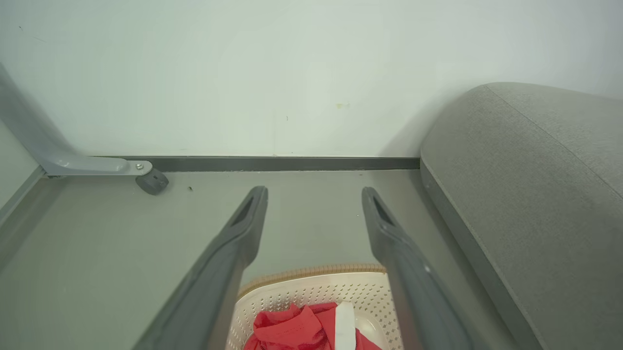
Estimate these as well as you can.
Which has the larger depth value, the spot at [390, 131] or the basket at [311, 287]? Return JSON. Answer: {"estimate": "spot at [390, 131]"}
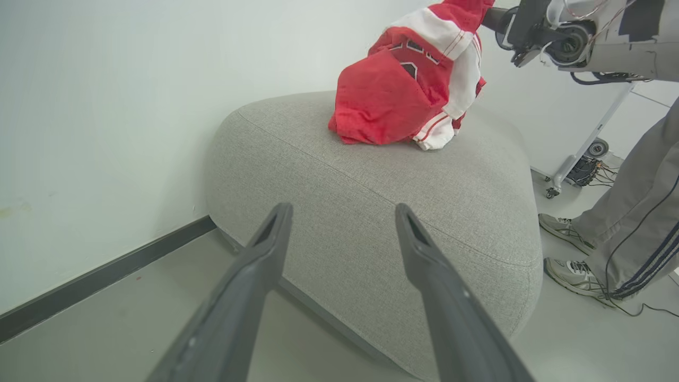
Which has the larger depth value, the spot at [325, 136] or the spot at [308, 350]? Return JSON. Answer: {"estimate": "spot at [308, 350]"}
